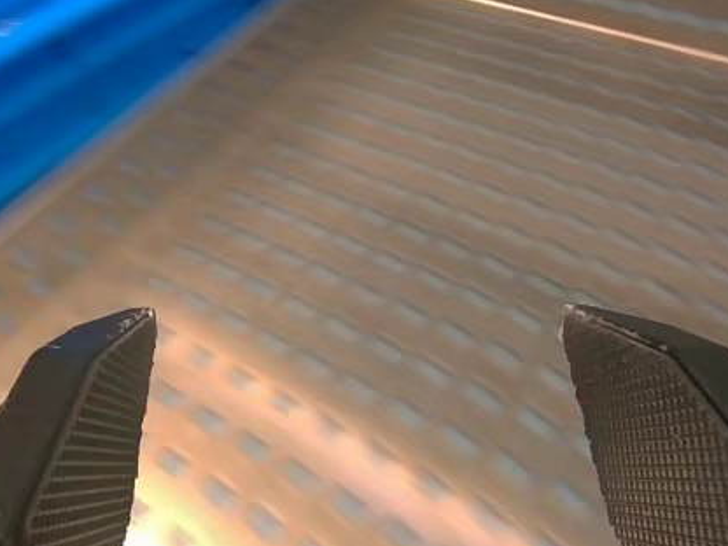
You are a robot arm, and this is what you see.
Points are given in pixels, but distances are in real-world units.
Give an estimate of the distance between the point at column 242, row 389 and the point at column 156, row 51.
16.3 cm
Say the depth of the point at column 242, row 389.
21.4 cm
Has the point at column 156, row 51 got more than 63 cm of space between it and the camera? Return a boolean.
false
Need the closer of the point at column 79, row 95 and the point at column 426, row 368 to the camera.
the point at column 426, row 368
